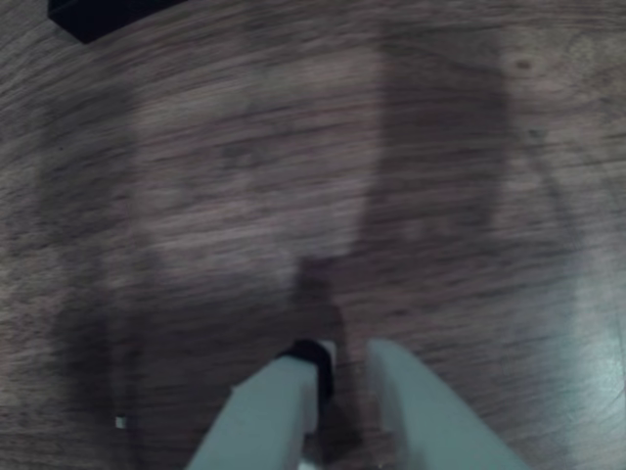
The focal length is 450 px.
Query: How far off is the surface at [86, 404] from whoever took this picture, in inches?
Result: Its depth is about 6 inches.
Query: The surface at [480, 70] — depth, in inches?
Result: I'd say 6 inches.
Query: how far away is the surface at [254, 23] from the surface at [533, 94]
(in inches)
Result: It comes to 4 inches.
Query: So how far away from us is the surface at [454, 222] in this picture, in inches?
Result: 5 inches or so.
